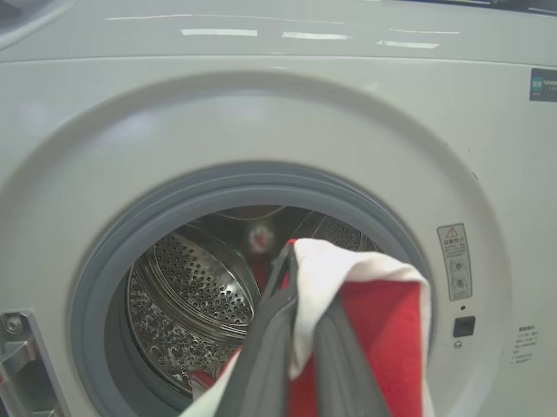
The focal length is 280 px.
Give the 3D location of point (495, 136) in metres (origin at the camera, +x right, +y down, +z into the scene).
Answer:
(0.173, -0.057, 0.215)

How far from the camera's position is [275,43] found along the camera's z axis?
0.180 meters

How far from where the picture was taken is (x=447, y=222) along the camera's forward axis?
231 mm

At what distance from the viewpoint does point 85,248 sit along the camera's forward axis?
20.2cm

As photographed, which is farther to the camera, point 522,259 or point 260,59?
point 522,259

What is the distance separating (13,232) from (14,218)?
1.0cm

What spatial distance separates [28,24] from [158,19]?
6.8 centimetres

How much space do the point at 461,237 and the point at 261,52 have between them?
21.6cm

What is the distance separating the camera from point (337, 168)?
0.211 metres

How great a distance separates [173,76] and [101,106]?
46mm

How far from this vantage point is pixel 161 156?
0.635 ft

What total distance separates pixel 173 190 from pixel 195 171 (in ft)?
0.064

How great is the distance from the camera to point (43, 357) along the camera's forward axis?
213 mm

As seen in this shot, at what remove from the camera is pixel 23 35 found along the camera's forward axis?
0.518 feet

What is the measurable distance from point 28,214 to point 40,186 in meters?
0.021

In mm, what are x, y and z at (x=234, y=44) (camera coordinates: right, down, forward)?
(-26, -98, 176)

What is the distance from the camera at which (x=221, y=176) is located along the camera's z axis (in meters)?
0.203

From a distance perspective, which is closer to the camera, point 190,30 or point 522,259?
point 190,30

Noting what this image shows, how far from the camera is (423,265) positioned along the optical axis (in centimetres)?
23.7

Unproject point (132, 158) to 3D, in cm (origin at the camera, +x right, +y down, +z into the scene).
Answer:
(-9.5, -3.2, 19.2)
